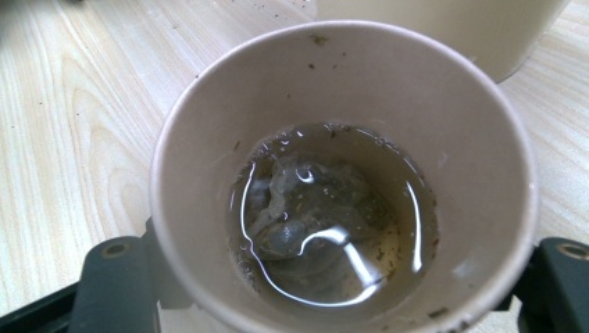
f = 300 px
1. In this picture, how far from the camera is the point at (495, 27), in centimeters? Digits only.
13.1
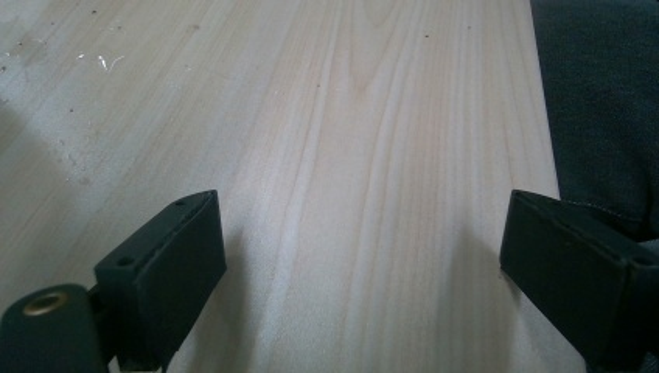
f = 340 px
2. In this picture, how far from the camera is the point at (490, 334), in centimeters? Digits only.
9.3
